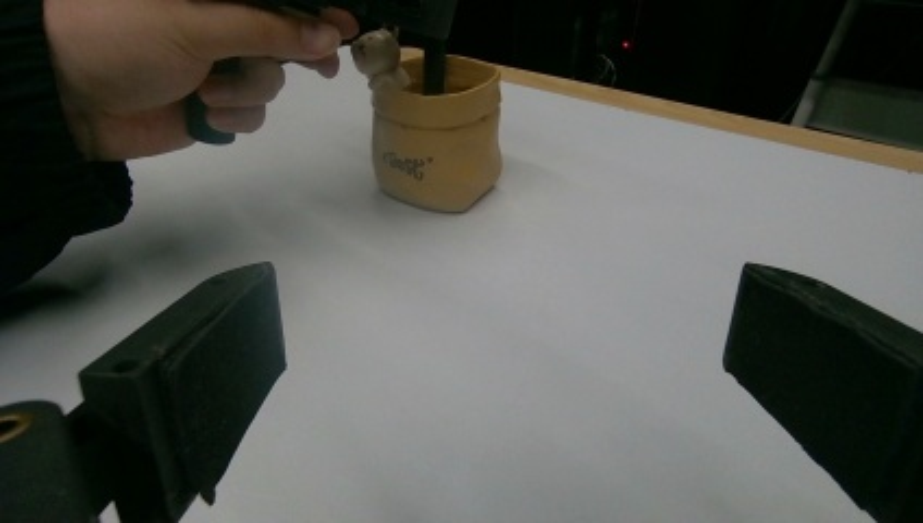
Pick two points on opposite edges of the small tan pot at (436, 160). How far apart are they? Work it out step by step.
Actual size ≈ 7.6 cm
Opposite edges: (373, 134), (497, 134)
Size in the image = 497 - 373 = 124 px
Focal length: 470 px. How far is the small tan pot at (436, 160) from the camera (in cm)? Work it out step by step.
Distance = focal length * actual size / size in the image = 470 * 7.6 / 124 = 28.8 cm
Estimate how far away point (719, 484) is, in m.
0.161
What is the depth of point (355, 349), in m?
0.217
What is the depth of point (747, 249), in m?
0.261
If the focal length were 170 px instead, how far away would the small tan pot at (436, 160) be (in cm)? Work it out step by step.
Distance = focal length * actual size / size in the image = 170 * 7.6 / 124 = 10.4 cm
